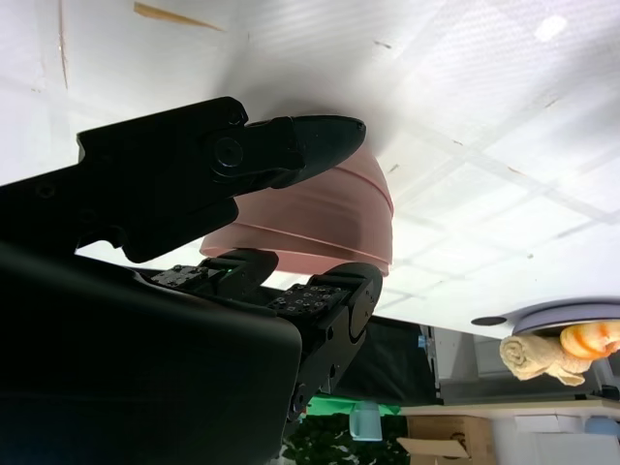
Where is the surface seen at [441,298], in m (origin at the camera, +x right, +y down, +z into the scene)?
(0.204, 0.102, 0.608)

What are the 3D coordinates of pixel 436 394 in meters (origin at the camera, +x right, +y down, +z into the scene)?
(0.348, 0.451, 1.070)

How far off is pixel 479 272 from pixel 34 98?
0.50 meters

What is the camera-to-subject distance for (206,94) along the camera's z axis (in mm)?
251

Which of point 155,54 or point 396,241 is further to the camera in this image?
point 396,241

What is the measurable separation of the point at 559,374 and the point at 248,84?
67.5cm

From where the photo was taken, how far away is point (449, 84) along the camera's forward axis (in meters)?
0.24

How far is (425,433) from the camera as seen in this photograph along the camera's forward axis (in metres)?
1.91

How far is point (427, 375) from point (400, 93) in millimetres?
997

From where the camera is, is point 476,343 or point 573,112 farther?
point 476,343

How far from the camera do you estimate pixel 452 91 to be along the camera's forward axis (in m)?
0.24

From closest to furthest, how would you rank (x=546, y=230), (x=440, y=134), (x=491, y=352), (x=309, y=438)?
(x=440, y=134)
(x=546, y=230)
(x=491, y=352)
(x=309, y=438)

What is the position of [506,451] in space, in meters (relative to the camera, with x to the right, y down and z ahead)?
(0.903, 1.014, 1.763)

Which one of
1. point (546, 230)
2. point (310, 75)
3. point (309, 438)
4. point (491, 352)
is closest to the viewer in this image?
point (310, 75)

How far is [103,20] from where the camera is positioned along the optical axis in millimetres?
205

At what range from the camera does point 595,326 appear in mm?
548

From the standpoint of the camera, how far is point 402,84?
237 millimetres

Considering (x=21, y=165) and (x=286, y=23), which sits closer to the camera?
(x=286, y=23)

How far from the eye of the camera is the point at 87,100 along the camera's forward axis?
0.851 ft

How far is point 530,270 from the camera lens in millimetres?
487

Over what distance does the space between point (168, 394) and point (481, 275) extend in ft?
1.70

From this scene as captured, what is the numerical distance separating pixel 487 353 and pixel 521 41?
1.88 metres

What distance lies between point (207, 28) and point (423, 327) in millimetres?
1061
